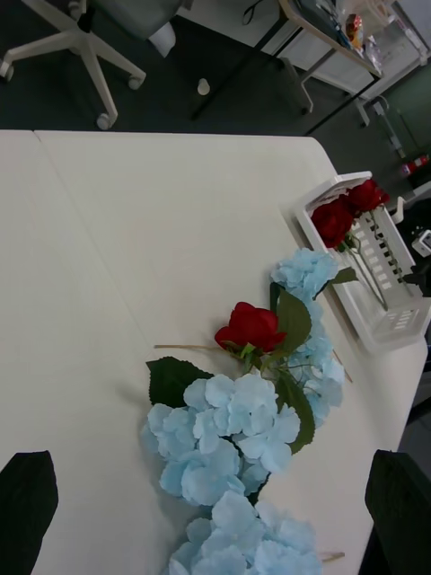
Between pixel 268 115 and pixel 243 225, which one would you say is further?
pixel 268 115

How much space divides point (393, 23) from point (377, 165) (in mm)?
1453

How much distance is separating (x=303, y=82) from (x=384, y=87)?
7.305 ft

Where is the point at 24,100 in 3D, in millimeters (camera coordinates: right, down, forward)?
(-686, -683, 1266)

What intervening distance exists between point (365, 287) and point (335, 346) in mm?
254

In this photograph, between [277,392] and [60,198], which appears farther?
[277,392]

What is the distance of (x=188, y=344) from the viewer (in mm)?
442

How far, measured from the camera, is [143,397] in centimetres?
37.7

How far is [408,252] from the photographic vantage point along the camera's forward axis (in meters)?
0.865

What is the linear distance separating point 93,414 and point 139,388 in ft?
0.183

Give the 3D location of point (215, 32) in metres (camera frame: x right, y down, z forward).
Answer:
(0.011, -1.874, 2.557)

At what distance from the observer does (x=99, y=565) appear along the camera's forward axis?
29.5 centimetres

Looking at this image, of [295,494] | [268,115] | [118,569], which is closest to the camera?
[118,569]

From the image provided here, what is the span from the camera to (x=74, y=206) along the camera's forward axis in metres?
0.404

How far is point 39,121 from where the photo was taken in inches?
50.33

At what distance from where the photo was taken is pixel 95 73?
1.382 m

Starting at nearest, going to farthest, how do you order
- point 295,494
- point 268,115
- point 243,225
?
point 295,494, point 243,225, point 268,115

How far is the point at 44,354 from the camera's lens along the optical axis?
0.326 meters

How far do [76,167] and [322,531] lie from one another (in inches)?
22.85

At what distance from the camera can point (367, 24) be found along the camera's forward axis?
92.90 inches

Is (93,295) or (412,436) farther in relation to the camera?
(412,436)

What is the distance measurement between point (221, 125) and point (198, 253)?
6.166ft

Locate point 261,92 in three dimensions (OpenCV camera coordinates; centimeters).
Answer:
(37.6, -152.9, 273.0)
